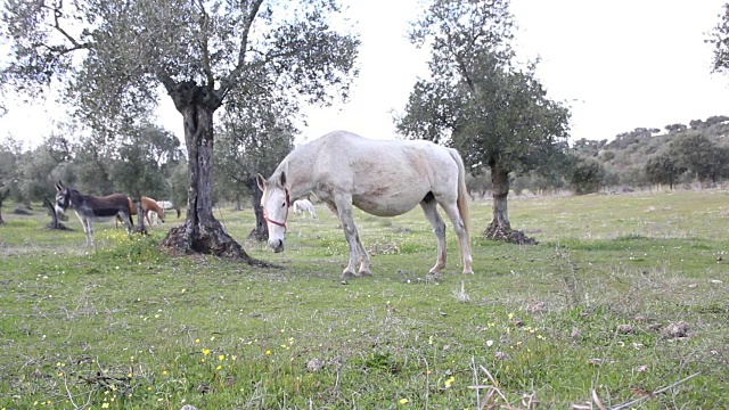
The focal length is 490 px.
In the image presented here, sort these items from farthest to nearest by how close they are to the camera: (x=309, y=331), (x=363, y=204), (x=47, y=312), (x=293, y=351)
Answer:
(x=363, y=204), (x=47, y=312), (x=309, y=331), (x=293, y=351)

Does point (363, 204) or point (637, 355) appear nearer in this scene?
point (637, 355)

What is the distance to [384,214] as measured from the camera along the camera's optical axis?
11.8 meters

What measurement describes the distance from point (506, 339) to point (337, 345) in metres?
1.63

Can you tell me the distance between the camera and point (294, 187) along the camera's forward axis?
10906 millimetres

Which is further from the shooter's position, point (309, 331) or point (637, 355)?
point (309, 331)

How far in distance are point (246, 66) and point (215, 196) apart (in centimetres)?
2340

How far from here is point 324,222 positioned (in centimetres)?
4544

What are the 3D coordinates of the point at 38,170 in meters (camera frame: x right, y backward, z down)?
(-31.35, -46.75, -3.34)

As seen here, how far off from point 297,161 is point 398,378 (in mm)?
7782

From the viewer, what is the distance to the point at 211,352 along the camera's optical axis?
4.69 m

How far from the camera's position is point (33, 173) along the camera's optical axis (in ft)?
154

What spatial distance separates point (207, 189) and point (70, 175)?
3932cm

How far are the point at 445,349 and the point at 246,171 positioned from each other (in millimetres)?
23799

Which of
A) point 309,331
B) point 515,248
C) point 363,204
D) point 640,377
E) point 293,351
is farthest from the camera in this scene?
point 515,248

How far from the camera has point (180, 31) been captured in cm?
1083

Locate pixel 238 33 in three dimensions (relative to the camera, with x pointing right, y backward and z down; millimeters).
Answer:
(-3227, -12477, -4395)

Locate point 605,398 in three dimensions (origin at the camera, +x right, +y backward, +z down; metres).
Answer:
(1.54, -3.11, 1.24)

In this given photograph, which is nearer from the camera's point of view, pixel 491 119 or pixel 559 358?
pixel 559 358

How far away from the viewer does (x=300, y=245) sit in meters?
22.4

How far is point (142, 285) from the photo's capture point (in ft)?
30.3

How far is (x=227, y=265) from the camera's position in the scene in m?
11.6

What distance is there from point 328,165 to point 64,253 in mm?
9636
